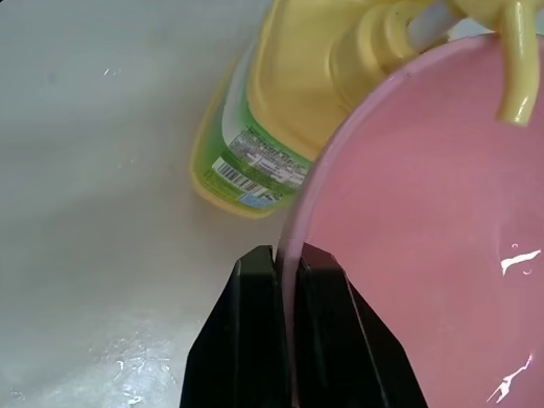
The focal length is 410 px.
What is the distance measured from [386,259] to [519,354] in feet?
0.218

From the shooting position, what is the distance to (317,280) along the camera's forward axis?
0.243ft

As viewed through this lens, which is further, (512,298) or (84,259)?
(84,259)

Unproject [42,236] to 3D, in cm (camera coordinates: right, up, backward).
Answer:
(-14.2, -2.0, -25.0)

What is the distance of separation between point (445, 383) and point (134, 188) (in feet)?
0.714

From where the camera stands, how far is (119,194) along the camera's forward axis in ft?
0.892

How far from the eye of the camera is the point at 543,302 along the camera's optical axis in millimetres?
149

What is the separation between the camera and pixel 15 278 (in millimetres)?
240

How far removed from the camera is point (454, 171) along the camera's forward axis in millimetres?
133

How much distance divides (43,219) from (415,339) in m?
0.225

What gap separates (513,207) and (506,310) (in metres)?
0.037

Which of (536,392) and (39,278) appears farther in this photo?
(39,278)

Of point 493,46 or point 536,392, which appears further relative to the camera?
point 536,392

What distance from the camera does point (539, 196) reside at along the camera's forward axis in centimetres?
14.3

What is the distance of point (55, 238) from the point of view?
9.93 inches

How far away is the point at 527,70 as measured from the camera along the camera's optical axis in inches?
3.53

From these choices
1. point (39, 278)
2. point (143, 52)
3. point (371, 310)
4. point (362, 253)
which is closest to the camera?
point (371, 310)

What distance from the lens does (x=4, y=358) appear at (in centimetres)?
23.0

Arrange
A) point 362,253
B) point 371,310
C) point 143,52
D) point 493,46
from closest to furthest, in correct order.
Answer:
point 371,310 < point 493,46 < point 362,253 < point 143,52

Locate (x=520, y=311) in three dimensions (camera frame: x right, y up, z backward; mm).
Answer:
(90, -39, -148)

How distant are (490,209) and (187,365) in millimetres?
120

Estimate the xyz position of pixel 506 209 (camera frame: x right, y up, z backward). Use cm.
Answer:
(8.1, -0.2, -14.3)

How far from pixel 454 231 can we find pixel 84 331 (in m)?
0.220
